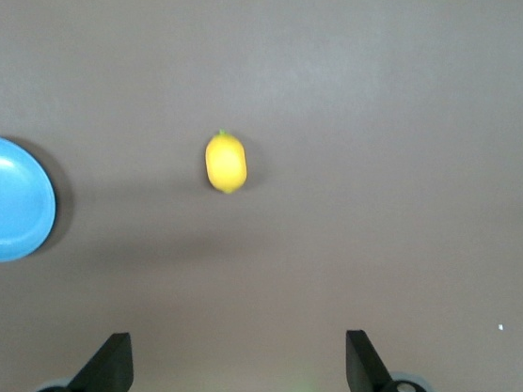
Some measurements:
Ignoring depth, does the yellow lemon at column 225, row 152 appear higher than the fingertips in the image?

Yes.

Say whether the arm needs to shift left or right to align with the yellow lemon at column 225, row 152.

My answer: left.

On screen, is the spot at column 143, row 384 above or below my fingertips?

In the photo, the spot at column 143, row 384 is below the fingertips.

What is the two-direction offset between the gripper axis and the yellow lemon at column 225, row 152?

It's 1.6 in to the left and 3.6 in up in the gripper's frame.

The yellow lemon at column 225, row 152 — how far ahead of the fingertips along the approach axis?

Around 14.5 in to go.

